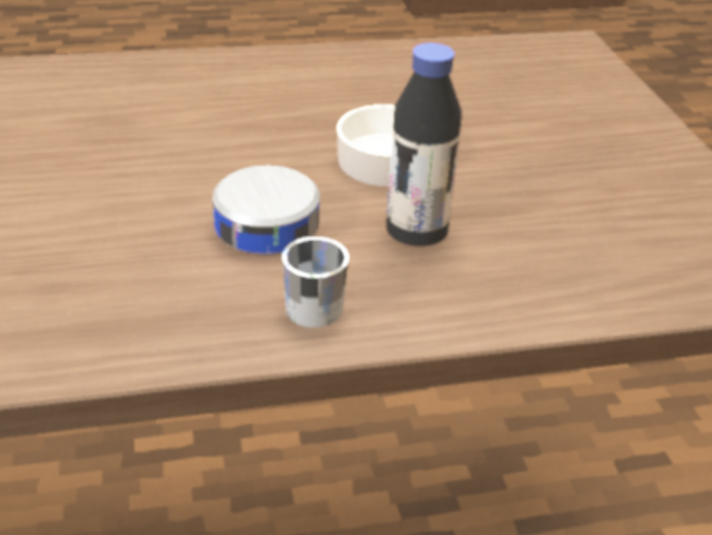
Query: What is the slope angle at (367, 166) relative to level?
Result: ~87 degrees
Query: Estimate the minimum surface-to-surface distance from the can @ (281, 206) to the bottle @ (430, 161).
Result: ~5.5 cm
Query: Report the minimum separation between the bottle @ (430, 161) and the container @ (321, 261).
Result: ~8.4 cm
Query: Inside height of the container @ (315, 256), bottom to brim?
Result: ~4.3 cm
